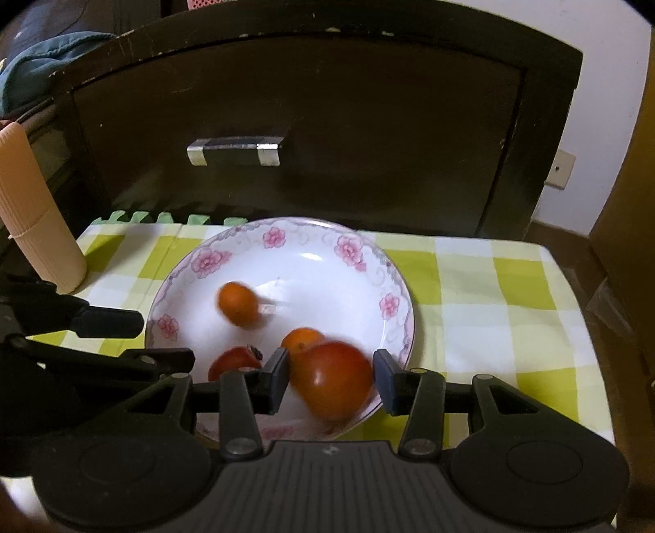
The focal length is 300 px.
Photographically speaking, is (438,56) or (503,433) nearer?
(503,433)

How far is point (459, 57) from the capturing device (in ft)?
0.505

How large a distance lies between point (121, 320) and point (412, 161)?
237mm

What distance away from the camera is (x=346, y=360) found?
14.3cm

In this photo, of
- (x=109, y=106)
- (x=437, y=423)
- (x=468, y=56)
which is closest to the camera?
(x=437, y=423)

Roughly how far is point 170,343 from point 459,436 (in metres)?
0.200

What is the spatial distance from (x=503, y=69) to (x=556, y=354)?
217mm

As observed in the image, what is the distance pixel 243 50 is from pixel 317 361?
0.743 feet

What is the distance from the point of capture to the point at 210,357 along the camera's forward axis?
0.642 feet

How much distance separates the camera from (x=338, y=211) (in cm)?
27.6

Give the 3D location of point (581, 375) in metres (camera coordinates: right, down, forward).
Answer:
(0.194, 0.070, 0.168)

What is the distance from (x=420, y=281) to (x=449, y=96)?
14.8 cm

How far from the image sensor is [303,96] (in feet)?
0.660

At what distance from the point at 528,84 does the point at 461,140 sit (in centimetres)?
7.5

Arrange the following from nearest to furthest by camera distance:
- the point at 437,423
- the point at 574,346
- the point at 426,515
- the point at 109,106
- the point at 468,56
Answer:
the point at 426,515, the point at 437,423, the point at 468,56, the point at 574,346, the point at 109,106

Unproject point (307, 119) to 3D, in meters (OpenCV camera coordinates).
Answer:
(-0.018, -0.130, 0.215)

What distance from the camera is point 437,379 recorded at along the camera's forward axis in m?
0.090

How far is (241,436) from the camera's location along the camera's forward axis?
2.39 inches

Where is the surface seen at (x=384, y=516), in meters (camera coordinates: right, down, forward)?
(0.009, 0.037, 0.038)

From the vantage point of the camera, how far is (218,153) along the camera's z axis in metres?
0.231

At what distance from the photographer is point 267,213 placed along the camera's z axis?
292 millimetres

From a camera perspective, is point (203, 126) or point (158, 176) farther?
point (158, 176)
